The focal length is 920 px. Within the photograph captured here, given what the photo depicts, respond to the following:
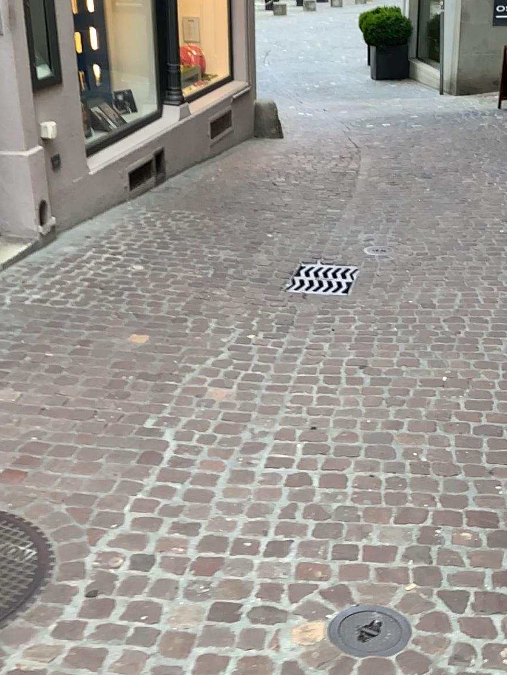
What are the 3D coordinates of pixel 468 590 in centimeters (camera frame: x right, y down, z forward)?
(59, 70, 251)

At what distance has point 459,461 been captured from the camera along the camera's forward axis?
326 centimetres

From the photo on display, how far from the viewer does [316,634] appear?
2383mm

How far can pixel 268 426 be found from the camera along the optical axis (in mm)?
3614

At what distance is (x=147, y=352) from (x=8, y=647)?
6.87 ft

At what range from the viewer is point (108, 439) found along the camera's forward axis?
11.5 ft

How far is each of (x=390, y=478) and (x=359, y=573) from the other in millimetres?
593

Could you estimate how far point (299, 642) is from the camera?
7.73 feet

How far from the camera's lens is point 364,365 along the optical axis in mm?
4174

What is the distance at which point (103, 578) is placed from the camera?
267cm

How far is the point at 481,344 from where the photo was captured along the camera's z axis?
4321 mm

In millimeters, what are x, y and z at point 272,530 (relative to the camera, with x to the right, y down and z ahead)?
(63, 603, 2890)

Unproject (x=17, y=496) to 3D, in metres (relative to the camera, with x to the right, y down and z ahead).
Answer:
(-0.78, 0.52, 3.12)

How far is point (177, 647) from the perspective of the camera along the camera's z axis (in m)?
2.37
